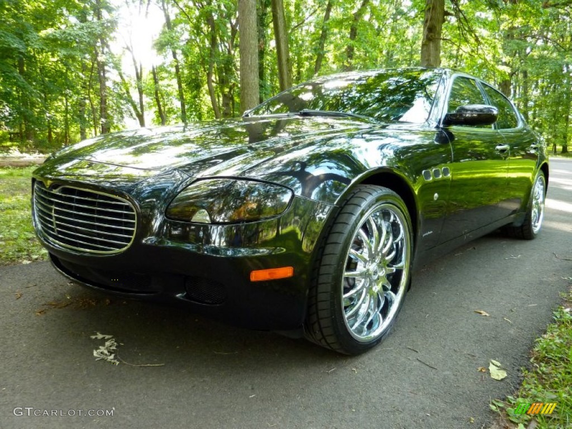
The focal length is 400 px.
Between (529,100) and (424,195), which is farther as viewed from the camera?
(529,100)

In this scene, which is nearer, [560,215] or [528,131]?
[528,131]

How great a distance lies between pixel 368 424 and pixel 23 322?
6.12 ft

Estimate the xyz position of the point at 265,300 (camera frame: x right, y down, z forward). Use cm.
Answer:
(-8, 34, 161)

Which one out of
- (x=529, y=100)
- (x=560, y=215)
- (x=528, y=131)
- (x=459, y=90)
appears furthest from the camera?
(x=529, y=100)

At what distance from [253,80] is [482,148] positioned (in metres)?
4.47

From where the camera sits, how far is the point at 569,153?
3009cm

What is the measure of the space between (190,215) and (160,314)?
944 millimetres

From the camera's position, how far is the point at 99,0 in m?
16.4

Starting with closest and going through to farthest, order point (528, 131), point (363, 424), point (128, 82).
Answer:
point (363, 424) < point (528, 131) < point (128, 82)

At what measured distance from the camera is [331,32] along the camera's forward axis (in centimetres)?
1672

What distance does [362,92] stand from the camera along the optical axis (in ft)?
9.62

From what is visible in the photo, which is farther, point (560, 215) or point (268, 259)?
point (560, 215)

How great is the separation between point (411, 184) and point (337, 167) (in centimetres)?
57

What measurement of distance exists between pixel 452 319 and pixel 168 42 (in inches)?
564

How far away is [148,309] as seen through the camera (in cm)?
231

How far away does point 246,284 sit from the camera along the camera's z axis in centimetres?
156

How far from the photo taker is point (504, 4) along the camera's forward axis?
7.76m

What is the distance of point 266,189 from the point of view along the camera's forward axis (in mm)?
1600

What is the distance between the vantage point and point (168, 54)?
56.4 ft

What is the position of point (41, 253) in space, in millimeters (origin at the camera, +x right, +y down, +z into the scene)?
(-2041, 329, 3350)

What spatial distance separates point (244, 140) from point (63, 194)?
0.91m

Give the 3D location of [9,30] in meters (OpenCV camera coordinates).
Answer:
(-8.60, -5.73, 12.49)
